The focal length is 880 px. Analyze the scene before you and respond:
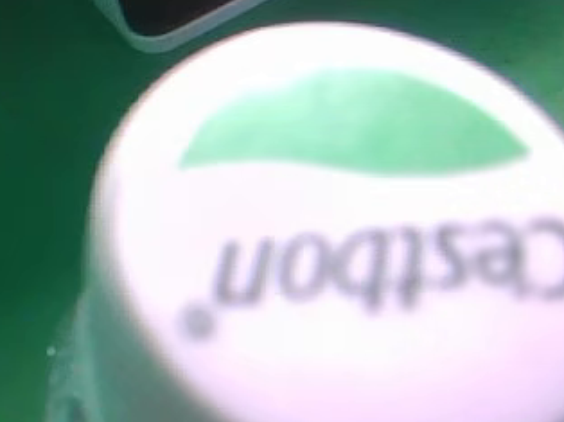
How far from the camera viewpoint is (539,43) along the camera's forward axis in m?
0.466

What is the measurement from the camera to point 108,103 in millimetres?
472

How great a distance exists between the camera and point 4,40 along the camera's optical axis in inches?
19.92

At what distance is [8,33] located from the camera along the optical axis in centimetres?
50.9

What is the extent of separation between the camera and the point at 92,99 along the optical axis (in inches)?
18.68

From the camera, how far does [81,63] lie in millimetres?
491

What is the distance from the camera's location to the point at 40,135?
46.3 cm

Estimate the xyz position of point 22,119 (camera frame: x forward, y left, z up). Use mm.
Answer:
(470, 140, 50)

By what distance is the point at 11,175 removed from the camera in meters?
0.450

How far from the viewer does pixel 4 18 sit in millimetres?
517
